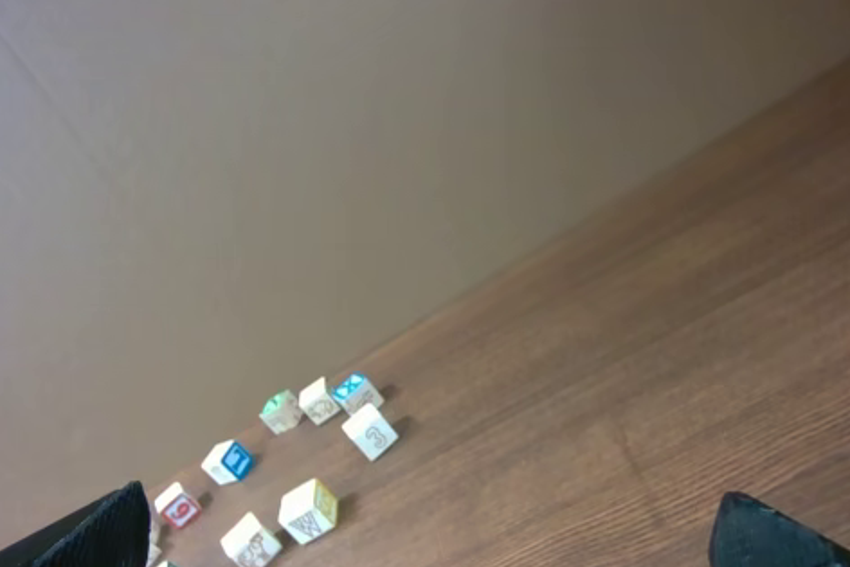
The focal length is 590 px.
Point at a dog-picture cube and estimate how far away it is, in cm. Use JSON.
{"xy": [226, 465], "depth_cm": 57.7}
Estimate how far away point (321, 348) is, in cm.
65.1
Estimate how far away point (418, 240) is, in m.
0.61
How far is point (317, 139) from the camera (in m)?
0.57
